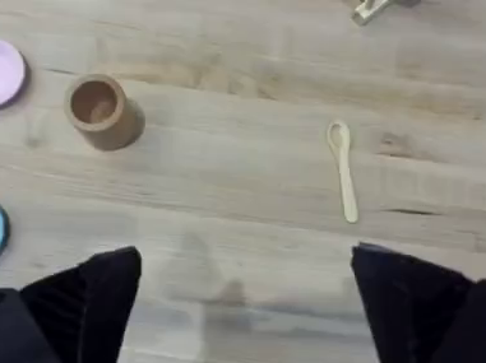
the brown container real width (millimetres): 54
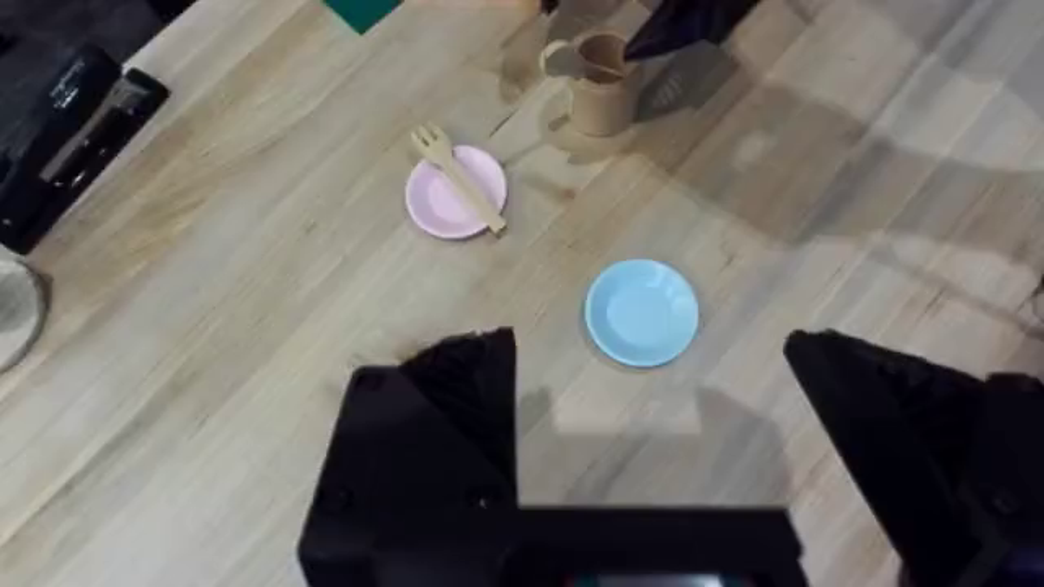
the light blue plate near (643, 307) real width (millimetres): 79
